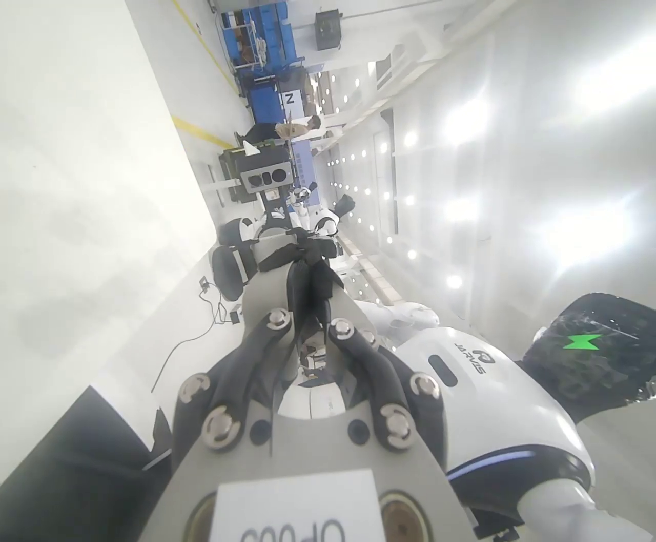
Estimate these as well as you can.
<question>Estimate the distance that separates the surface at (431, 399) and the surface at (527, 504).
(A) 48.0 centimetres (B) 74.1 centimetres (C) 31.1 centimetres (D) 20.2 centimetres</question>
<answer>A</answer>
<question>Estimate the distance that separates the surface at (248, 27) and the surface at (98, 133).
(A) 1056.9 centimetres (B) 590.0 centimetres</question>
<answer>B</answer>
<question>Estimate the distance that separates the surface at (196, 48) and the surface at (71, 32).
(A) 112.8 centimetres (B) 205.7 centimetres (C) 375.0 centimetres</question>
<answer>C</answer>
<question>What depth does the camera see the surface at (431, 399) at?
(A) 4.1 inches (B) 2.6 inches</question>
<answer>B</answer>
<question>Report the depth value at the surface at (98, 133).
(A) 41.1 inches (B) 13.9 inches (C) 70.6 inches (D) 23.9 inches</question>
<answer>B</answer>
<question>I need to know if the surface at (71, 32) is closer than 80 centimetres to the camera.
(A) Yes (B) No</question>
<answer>A</answer>
